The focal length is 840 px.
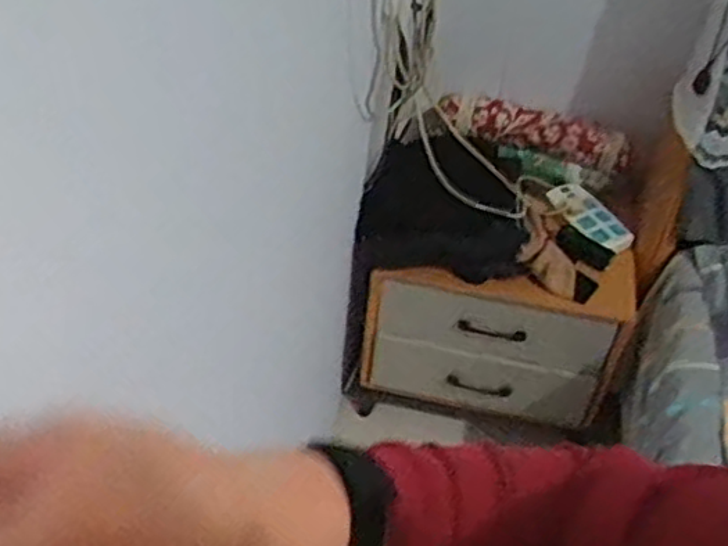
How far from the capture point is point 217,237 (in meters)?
1.525

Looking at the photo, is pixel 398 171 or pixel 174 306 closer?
pixel 398 171

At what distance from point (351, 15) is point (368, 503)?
0.856 m

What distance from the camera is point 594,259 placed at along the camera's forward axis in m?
1.478

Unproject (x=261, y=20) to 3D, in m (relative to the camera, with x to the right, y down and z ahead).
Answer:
(-0.143, -0.353, 1.169)

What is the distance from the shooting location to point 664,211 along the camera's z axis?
4.698ft

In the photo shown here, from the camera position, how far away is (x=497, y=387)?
162.7cm

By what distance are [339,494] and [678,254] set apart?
1163 mm

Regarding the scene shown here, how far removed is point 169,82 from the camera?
1305mm

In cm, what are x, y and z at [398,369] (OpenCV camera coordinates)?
(7.0, 19.4, 168.4)

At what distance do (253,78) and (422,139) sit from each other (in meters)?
0.330

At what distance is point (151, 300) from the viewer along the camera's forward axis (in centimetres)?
159.5

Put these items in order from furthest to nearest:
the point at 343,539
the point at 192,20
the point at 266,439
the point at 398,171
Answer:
the point at 266,439 → the point at 398,171 → the point at 192,20 → the point at 343,539

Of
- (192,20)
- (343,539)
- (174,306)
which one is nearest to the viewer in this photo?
(343,539)

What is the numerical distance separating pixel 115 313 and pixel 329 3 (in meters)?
0.797

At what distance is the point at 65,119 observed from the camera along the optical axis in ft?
4.450

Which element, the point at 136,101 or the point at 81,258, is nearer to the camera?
the point at 136,101

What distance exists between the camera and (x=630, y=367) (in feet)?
4.565

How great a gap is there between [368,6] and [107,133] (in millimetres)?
526

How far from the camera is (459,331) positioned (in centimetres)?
155.8

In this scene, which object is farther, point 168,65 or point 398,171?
point 398,171

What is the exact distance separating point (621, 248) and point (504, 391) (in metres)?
0.360

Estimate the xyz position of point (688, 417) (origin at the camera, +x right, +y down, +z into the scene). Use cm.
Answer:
(49.2, 22.0, 127.0)
